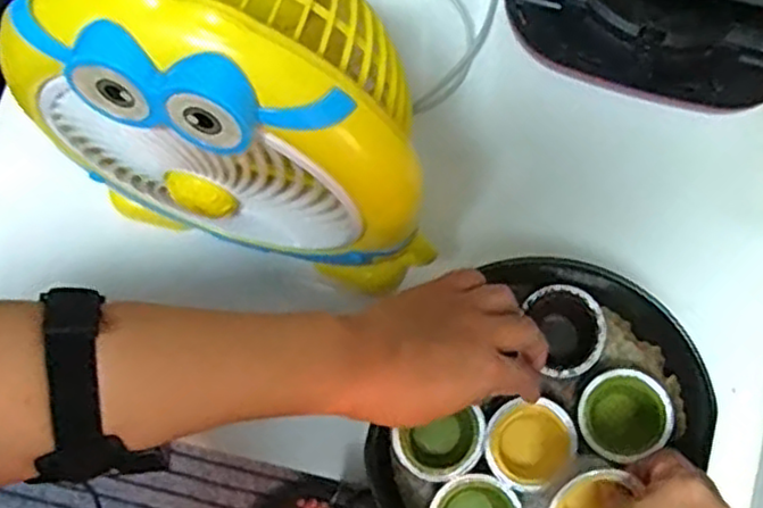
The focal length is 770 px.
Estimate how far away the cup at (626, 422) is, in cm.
54.6
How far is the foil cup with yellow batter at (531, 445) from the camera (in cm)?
54.7
